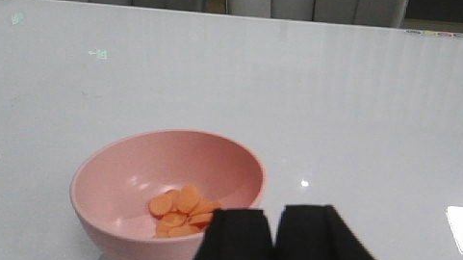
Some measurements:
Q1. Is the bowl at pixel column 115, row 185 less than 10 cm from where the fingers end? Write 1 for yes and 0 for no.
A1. 0

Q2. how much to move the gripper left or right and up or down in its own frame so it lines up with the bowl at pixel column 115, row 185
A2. 11.9 cm to the left; 10.9 cm down

